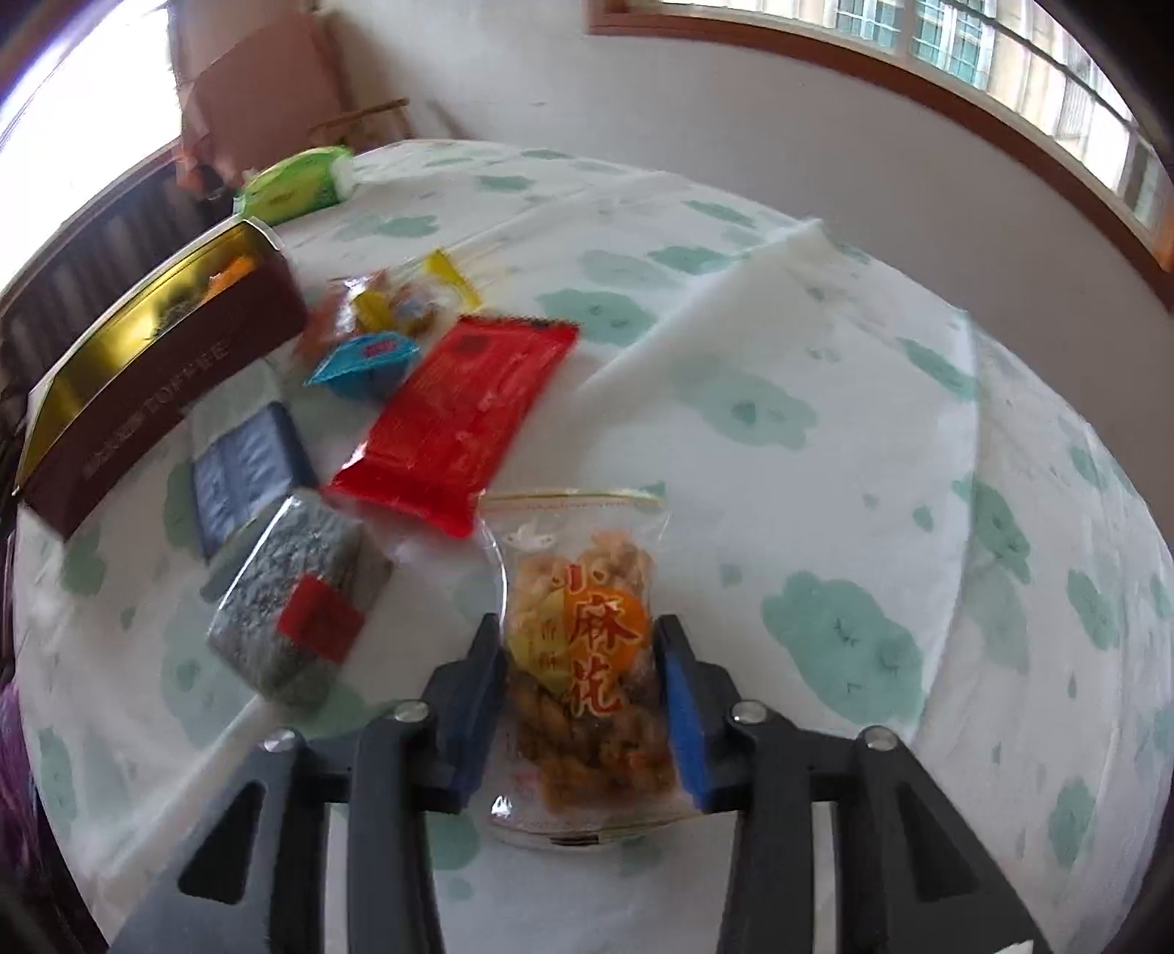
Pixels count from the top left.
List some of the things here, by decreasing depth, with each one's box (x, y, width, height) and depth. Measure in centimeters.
1. green plastic package: [234, 146, 120, 80], 31.5 cm
2. red snack package: [328, 316, 250, 221], 15.0 cm
3. blue candy wrapper: [307, 332, 112, 69], 14.9 cm
4. blue candy wrapper: [193, 402, 124, 156], 14.3 cm

